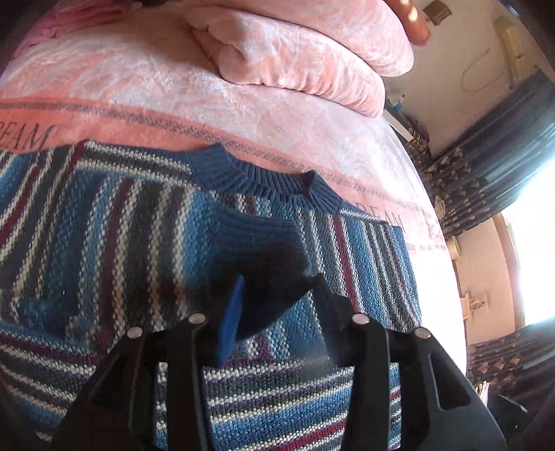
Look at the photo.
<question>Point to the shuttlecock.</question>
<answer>Can't see any shuttlecock</answer>
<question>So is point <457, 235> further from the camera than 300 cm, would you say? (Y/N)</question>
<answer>N</answer>
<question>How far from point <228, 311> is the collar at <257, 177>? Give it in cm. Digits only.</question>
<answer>17.0</answer>
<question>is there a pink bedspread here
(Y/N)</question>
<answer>Y</answer>
